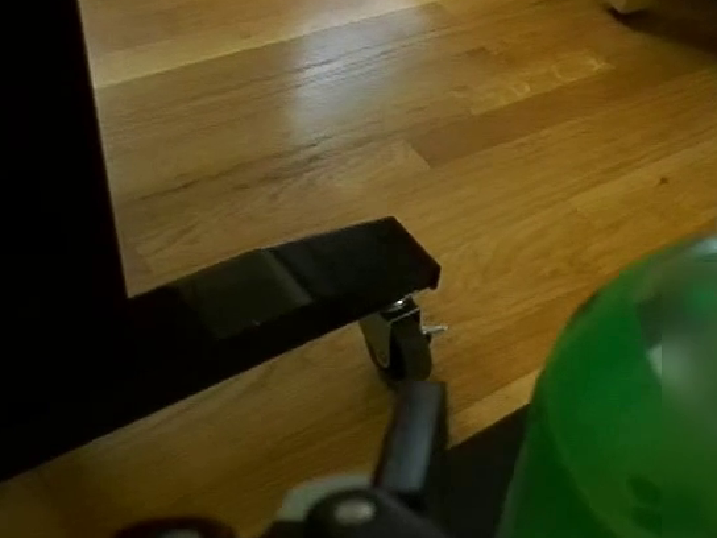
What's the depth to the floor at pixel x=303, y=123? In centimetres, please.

118.7 cm

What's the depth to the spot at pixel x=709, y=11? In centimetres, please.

145.9 cm

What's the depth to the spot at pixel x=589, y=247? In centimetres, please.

107.4 cm

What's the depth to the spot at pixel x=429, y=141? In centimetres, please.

118.2 cm

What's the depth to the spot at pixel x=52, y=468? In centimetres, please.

82.0 cm

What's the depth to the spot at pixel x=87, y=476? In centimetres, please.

81.5 cm

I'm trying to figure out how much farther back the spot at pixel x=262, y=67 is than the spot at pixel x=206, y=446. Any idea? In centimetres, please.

42.2 cm

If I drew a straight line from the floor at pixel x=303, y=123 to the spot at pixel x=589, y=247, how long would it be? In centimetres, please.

37.3 cm

